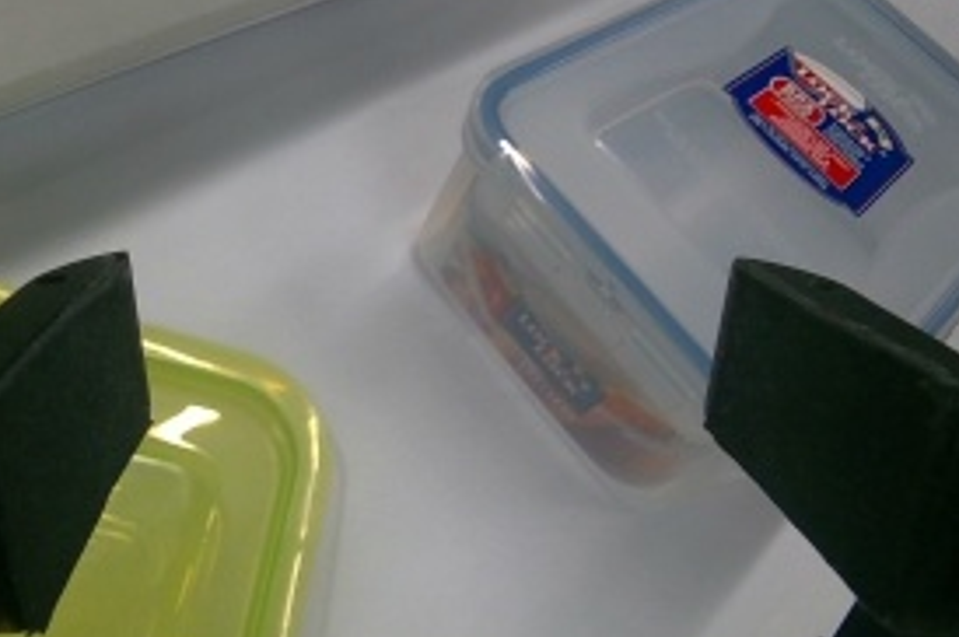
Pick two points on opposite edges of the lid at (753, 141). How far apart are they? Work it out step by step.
Physical size ~ 12.3 cm
Endpoints: (627, 18), (946, 328)
Size in the image = sqrt((946 - 627)**2 + (328 - 18)**2) = 445 px
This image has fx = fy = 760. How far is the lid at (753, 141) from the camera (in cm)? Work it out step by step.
Depth = focal length * physical size / size in the image = 760 * 12.3 / 445 = 21.0 cm
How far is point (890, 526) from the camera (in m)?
0.077
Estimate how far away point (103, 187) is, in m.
0.227
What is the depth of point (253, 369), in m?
0.159
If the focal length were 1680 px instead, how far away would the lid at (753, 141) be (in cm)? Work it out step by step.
Depth = focal length * physical size / size in the image = 1680 * 12.3 / 445 = 46.4 cm
